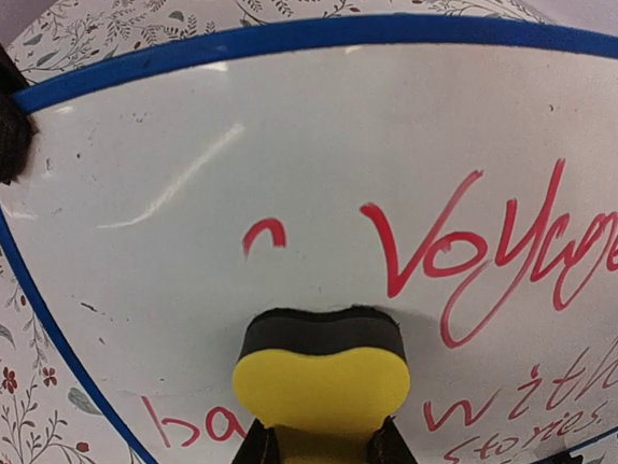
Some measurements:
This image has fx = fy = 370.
### What's the camera's distance to the surface at <559, 199>? Answer in cm. Number only.
7.4

### How far does the surface at <240, 412> lie from the point of view of this shot? Answer in cm. Number only.
10.6

### I'm wondering how far the surface at <127, 253> is from the surface at <606, 181>. Answer in cm. Number only.
12.0

### If you measured from the camera, would the surface at <536, 352> or the surface at <606, 181> be closer?
surface at <606, 181>

### distance from camera to the surface at <478, 450>? Answer in cm. Number only.
13.2

### What's the camera depth reading for the surface at <127, 253>? Answer in cm. Number only.
7.8

### camera to the surface at <345, 286> distance pls
Answer in cm. Number only.
8.4

